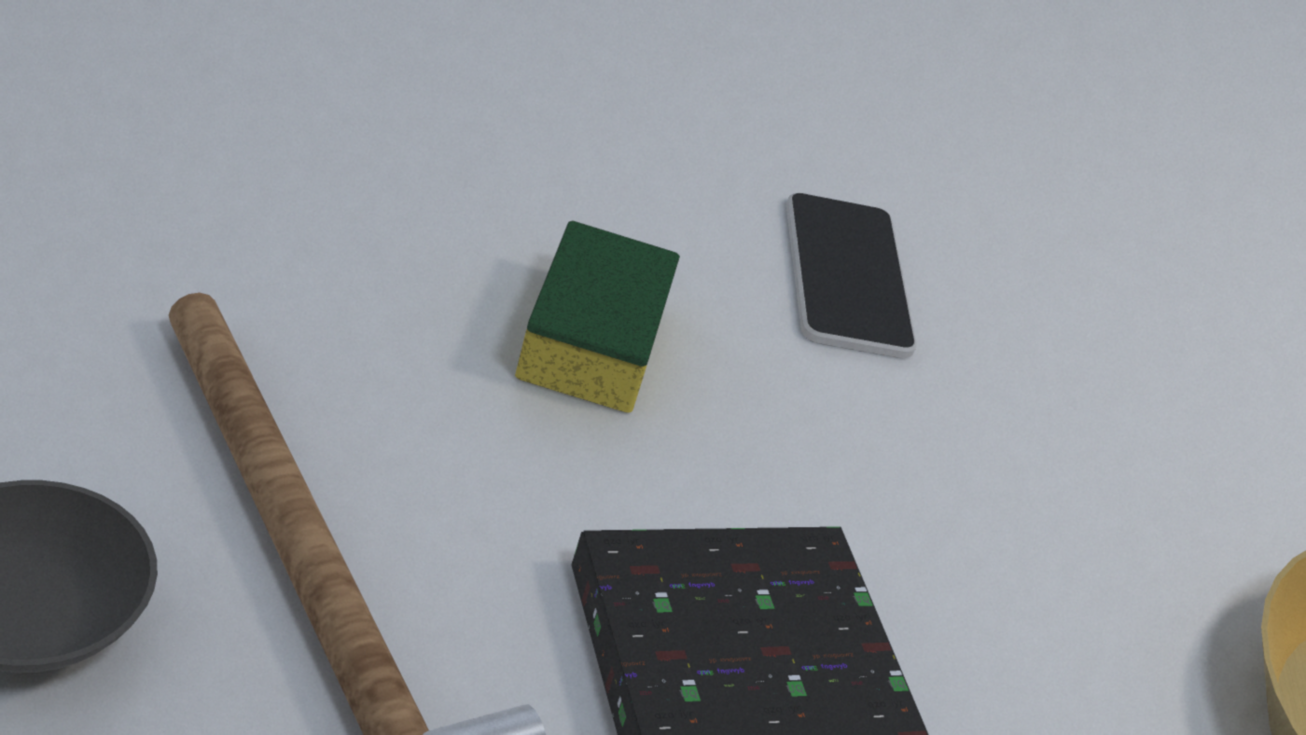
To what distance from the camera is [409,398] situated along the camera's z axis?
0.922m

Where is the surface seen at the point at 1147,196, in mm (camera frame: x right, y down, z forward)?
(347, -120, 1258)

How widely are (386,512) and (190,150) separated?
29.9 centimetres

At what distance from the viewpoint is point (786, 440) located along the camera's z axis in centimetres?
96.8

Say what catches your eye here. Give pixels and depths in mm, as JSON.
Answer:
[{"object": "sponge", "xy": [597, 316], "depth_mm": 945}]

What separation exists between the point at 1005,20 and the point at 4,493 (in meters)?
0.907

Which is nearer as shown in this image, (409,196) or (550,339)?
(550,339)

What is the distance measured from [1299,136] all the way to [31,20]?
3.033ft

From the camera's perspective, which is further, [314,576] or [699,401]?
[699,401]

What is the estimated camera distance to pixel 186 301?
2.958 feet

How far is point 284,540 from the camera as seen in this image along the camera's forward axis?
80.4 cm

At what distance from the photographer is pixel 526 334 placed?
93.3 cm

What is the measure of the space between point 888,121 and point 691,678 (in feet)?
1.874

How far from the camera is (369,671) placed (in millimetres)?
754

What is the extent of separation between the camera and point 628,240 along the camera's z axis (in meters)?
1.003

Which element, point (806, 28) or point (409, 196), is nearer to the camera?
point (409, 196)

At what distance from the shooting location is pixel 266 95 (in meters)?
1.096

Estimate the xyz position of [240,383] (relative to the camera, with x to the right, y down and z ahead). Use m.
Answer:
(-0.199, 0.008, 0.864)
